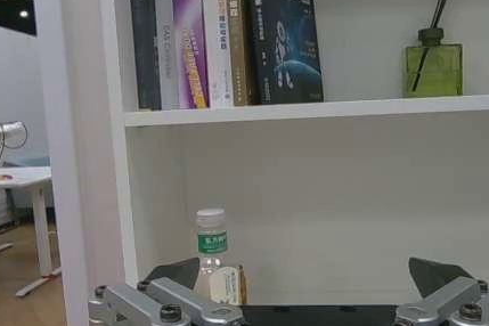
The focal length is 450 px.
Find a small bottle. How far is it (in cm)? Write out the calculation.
Location: (433, 63)
Edge pixels: (406, 62), (461, 62)
Size in pixels = 461 - 406 = 55 px
True size ≈ 8.9 cm
Depth = focal length * true size / size in pixels = 450 * 8.9 / 55 = 72.8 cm
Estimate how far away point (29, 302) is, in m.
2.804
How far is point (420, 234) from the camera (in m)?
0.815
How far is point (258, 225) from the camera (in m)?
0.838
